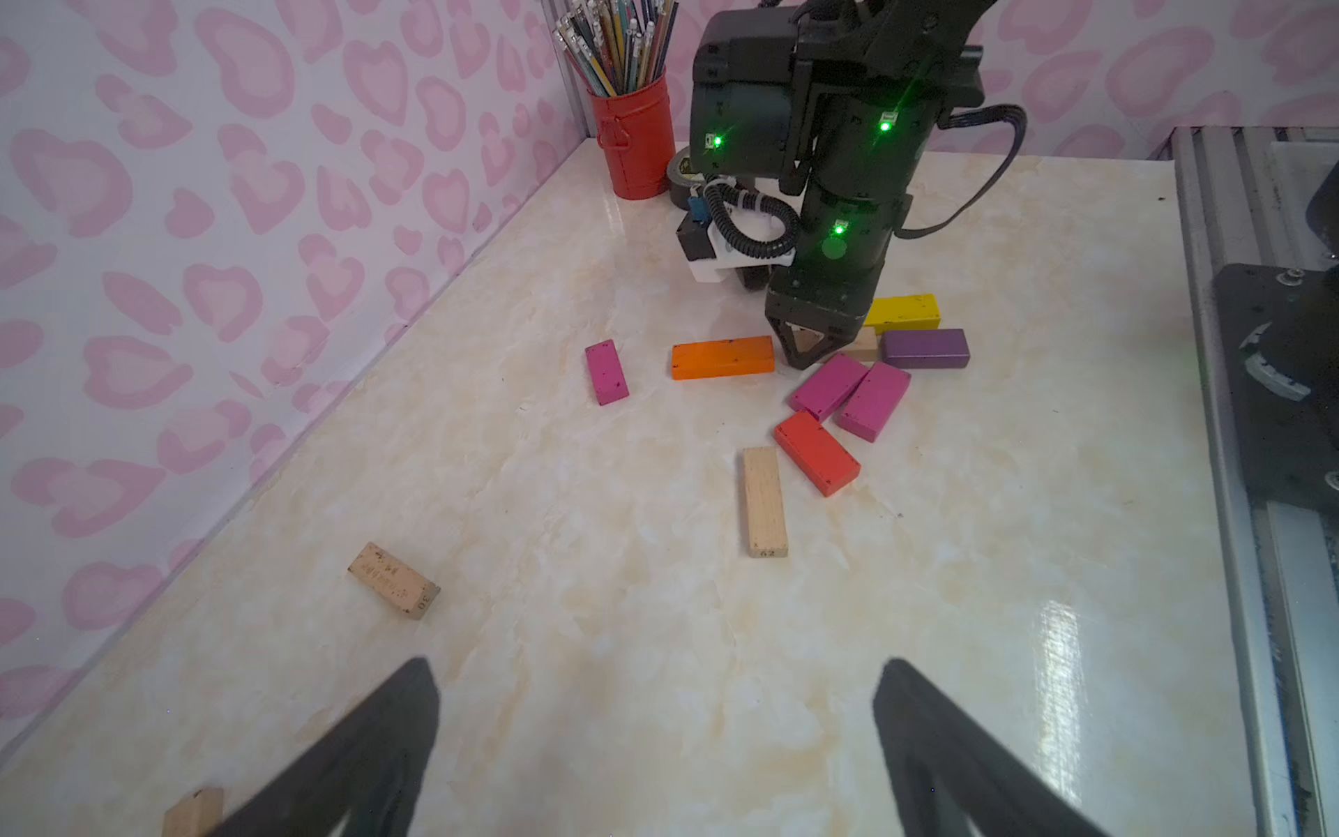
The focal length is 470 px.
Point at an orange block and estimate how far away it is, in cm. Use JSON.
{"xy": [830, 466], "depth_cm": 33.3}
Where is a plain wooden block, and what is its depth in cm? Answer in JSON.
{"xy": [769, 545], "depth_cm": 31.1}
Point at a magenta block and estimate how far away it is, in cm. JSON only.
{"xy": [881, 390], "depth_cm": 35.7}
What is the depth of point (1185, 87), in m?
0.455
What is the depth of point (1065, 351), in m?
0.361
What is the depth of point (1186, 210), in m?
0.415
